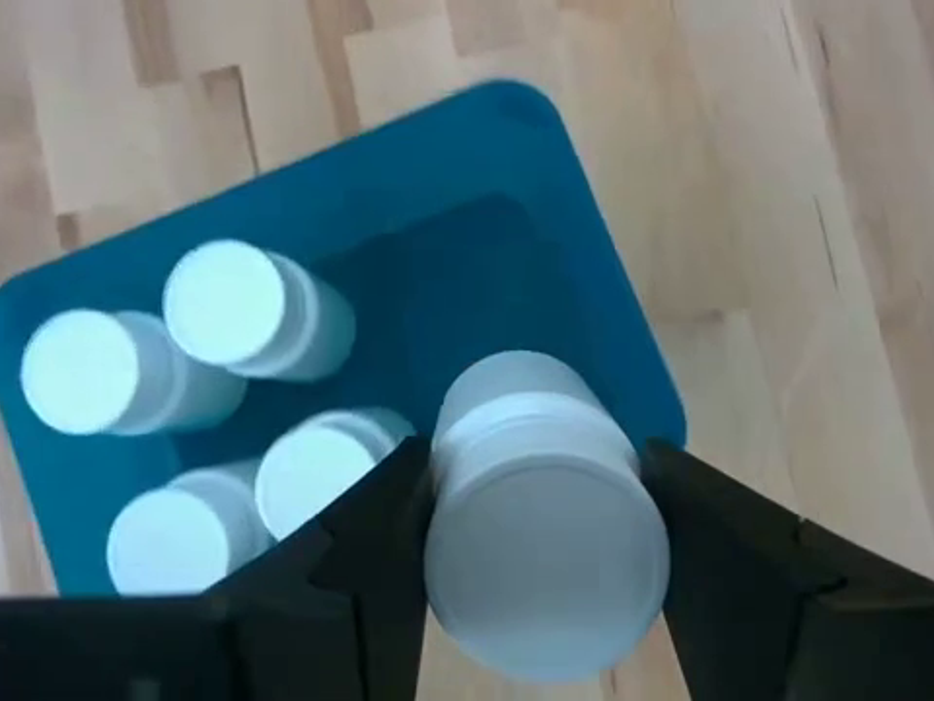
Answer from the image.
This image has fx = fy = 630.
Please report the distance between the lens and the round cap at pixel (78,363). -> 178 millimetres
The round cap at pixel (78,363) width? -> 35 millimetres
